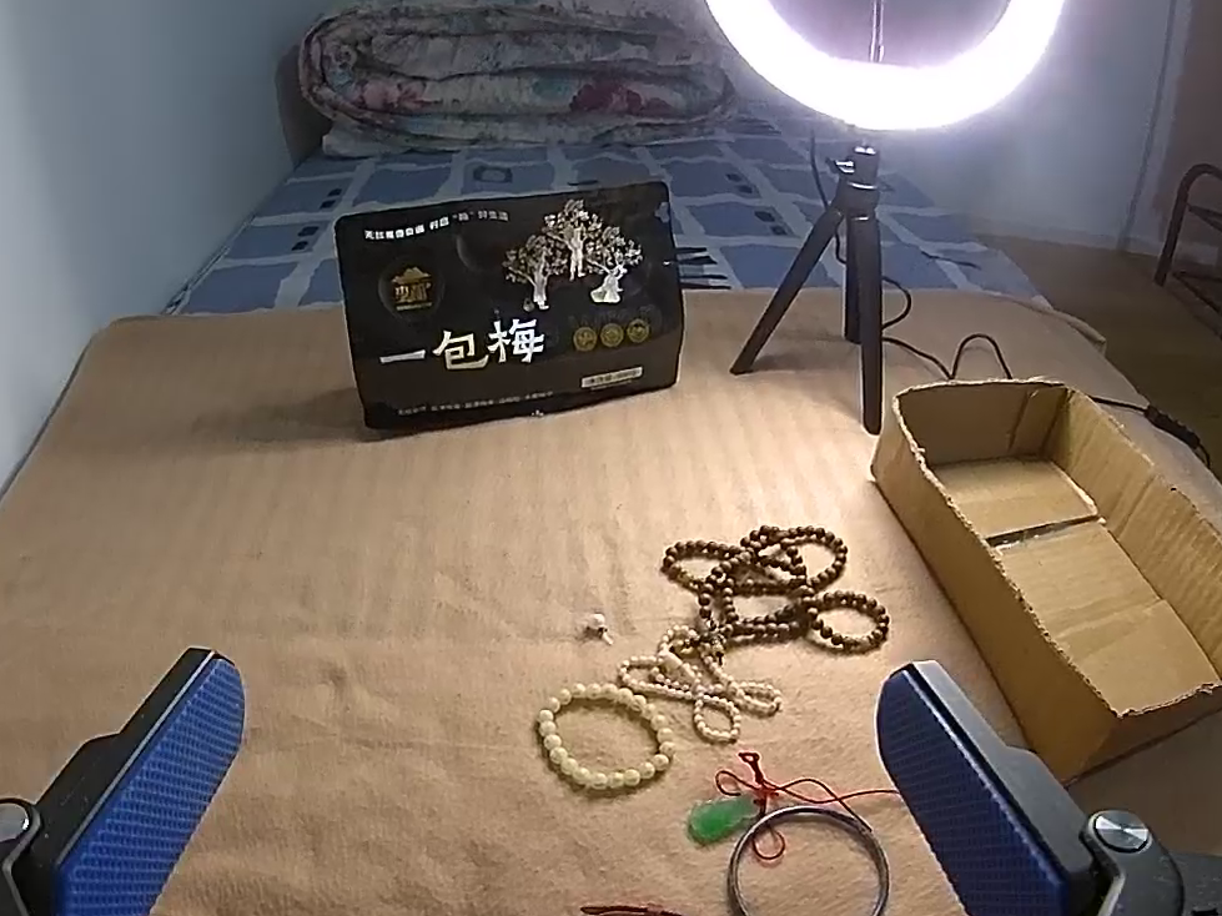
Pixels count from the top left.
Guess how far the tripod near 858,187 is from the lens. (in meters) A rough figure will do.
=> I'd say 0.49m.
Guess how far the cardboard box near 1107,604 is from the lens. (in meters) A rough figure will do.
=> I'd say 0.37m.
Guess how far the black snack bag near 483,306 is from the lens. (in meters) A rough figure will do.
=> I'd say 0.51m.
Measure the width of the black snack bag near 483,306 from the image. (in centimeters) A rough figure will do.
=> Best guess: 16cm.
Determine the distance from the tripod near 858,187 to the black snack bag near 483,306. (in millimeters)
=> roughly 277mm
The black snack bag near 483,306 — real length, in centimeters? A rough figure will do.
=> Around 23cm, longest side.
